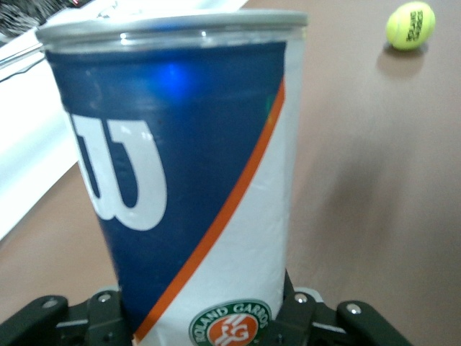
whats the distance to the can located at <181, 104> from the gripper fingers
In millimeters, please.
132
